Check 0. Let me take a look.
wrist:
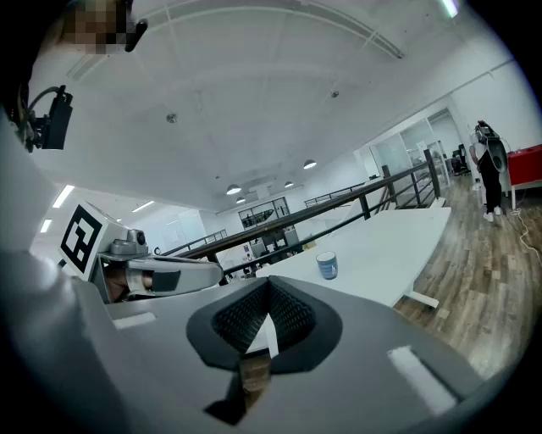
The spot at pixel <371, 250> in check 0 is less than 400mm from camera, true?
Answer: no
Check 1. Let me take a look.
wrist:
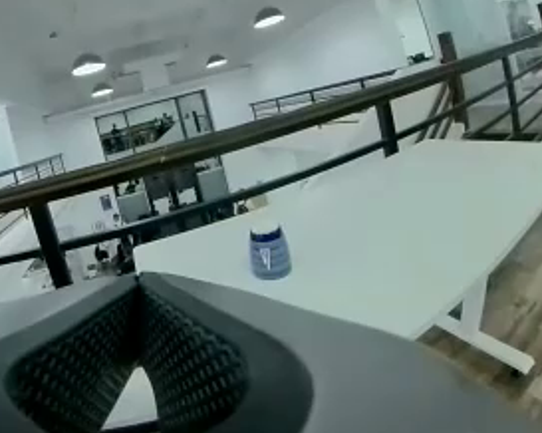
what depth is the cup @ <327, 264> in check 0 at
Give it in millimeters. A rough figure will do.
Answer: around 432mm
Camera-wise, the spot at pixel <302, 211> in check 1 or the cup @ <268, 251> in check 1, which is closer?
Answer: the cup @ <268, 251> in check 1
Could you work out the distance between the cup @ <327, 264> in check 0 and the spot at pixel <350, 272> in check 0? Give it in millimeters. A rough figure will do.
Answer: around 120mm
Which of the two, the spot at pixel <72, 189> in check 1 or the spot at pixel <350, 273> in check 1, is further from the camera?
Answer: the spot at pixel <72, 189> in check 1
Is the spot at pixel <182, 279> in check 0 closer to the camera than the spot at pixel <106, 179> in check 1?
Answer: yes
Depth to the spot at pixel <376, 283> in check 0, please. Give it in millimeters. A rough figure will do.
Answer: around 316mm
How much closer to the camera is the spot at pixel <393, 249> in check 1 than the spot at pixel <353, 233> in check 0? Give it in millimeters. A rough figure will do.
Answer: 149mm
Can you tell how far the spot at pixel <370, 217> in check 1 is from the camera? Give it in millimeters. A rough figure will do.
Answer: around 786mm
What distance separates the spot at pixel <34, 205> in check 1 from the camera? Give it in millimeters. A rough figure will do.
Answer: around 756mm
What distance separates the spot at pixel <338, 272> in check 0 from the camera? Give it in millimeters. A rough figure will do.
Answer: around 470mm
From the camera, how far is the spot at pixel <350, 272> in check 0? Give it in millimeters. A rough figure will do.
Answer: around 437mm
